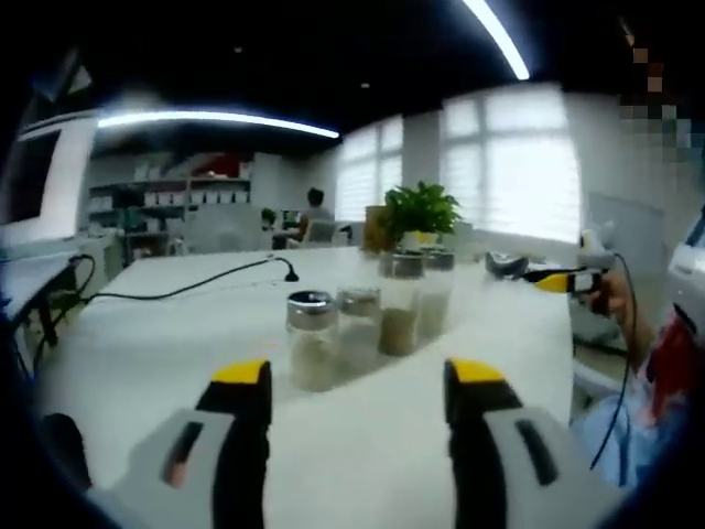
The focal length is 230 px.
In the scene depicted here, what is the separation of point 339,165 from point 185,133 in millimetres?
3615

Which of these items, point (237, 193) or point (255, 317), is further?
point (237, 193)

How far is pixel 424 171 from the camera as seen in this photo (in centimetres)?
280.2

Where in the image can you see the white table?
(154, 342)

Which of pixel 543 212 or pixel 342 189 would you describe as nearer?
pixel 543 212

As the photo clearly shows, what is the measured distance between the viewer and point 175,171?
11.248ft

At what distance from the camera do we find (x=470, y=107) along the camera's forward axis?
6.908 feet

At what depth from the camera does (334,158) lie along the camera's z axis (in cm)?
445.3

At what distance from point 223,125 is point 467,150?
14.776 feet

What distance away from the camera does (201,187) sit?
379.9 centimetres

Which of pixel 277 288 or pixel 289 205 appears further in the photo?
pixel 289 205

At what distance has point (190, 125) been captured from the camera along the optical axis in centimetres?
320.5

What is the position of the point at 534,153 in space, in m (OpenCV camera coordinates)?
(1.804, -1.111, 1.653)

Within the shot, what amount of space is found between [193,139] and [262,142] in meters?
1.696

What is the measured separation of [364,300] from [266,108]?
155.51 inches

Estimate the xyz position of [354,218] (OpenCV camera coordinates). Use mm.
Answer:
(-91, -770, 4060)

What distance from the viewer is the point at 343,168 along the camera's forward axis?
4236 mm

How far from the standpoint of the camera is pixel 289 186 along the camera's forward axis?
514.9 centimetres
